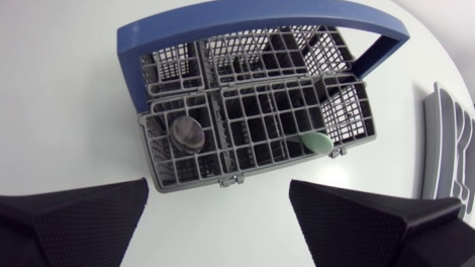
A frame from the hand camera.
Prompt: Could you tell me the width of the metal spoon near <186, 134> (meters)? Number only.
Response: 0.023

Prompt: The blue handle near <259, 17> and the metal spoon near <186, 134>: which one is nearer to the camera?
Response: blue handle

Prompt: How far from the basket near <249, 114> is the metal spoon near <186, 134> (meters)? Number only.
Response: 0.064

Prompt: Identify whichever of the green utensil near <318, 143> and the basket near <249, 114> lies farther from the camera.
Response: basket

